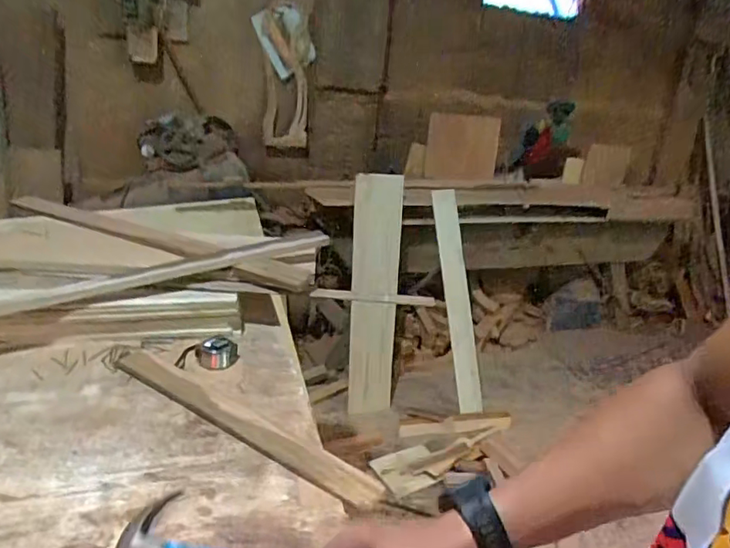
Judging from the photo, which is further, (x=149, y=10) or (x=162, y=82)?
(x=162, y=82)

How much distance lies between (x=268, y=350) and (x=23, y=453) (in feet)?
1.378

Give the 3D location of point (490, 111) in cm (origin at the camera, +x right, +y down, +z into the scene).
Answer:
(58.6, -76.0, 253.1)

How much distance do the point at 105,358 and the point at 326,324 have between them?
157.5 centimetres

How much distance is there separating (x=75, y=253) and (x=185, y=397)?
0.583 meters

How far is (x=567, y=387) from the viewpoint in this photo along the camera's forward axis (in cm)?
252.2

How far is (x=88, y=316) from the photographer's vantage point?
93.7 cm

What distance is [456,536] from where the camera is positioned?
0.404 meters

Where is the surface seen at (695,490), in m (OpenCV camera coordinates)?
(0.168, 0.110, 0.274)

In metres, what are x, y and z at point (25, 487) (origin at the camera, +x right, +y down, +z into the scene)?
(-0.409, 0.257, 0.651)

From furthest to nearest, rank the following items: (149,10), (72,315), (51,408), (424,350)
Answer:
1. (424,350)
2. (149,10)
3. (72,315)
4. (51,408)

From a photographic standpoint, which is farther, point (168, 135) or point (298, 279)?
point (168, 135)

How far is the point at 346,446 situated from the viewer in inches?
83.87

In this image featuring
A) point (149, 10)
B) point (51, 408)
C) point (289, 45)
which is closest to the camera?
point (51, 408)

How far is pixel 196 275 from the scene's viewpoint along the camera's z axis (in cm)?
102.1

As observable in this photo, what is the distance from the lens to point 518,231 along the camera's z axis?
2686 mm

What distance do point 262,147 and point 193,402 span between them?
189.5 centimetres

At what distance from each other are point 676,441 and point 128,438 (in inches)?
26.08

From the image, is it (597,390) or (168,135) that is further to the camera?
(597,390)

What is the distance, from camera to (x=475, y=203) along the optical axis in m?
2.483

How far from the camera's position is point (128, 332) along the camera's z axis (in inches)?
38.36

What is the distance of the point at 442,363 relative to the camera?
2731 mm

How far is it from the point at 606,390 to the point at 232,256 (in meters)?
1.968
